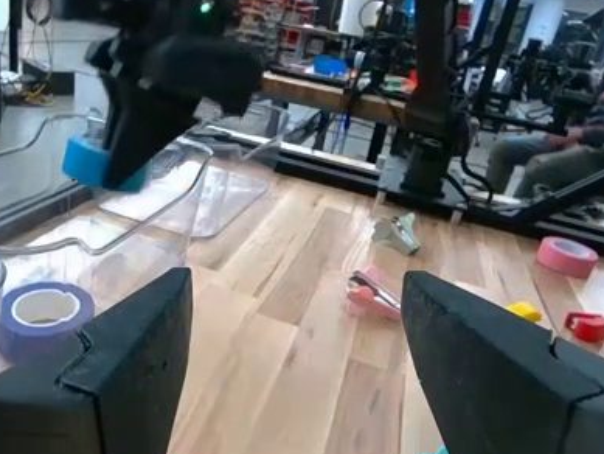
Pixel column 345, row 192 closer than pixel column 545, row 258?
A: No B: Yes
A
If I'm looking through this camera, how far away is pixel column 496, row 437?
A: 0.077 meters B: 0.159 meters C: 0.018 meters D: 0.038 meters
A
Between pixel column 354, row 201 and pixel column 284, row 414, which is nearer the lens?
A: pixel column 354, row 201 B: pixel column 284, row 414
B
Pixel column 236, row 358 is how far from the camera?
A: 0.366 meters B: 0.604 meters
A
